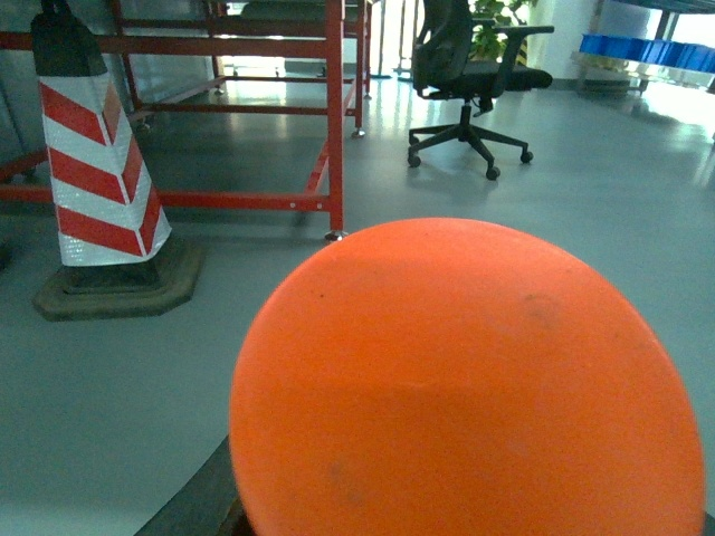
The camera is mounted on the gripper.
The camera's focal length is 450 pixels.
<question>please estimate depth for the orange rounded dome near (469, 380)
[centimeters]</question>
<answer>~6.3 cm</answer>
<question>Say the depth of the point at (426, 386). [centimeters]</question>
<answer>~6.3 cm</answer>
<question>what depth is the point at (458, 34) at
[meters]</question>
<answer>~1.821 m</answer>
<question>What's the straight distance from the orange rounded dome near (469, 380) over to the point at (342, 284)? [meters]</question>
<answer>~0.025 m</answer>
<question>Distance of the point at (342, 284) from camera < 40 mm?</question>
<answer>No</answer>
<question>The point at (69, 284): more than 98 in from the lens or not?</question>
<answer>No</answer>
